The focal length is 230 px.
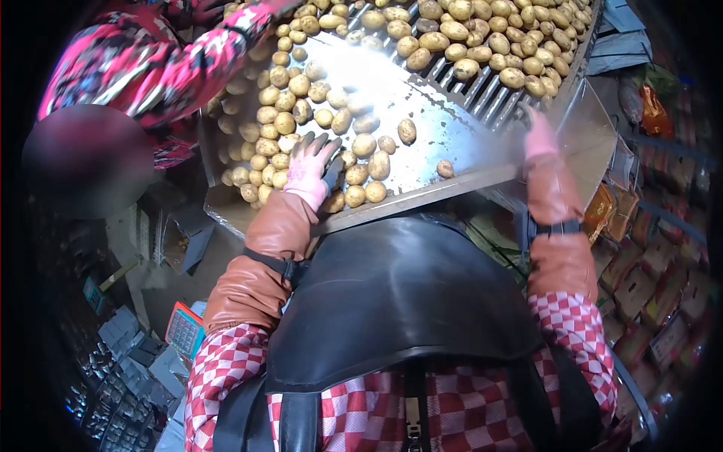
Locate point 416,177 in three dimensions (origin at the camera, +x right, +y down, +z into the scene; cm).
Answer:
(8.9, -10.7, 50.3)

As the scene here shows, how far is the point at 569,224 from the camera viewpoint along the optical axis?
0.273 meters

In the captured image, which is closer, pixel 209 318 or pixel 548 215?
pixel 209 318

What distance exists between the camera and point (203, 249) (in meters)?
1.417

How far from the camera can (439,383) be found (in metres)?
0.120

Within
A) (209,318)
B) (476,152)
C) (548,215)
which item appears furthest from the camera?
(476,152)

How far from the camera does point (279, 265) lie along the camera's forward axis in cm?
34.5

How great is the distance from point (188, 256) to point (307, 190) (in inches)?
64.08

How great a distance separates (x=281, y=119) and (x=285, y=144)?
0.059 metres

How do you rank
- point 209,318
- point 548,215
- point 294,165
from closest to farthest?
point 209,318 < point 548,215 < point 294,165

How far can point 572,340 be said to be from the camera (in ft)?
0.514

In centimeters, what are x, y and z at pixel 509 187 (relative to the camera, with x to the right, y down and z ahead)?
(56.3, -16.3, 86.2)

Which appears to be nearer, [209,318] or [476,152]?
[209,318]

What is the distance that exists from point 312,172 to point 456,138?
31.8cm

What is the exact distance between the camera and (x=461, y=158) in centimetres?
48.6

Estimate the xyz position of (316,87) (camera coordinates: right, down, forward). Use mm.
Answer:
(-124, -288, 407)

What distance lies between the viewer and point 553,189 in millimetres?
285

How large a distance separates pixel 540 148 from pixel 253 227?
525mm

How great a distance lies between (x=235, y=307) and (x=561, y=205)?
0.503 meters

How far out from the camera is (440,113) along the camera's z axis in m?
0.449

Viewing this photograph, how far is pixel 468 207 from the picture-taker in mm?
1323

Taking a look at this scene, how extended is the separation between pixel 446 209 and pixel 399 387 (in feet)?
4.399
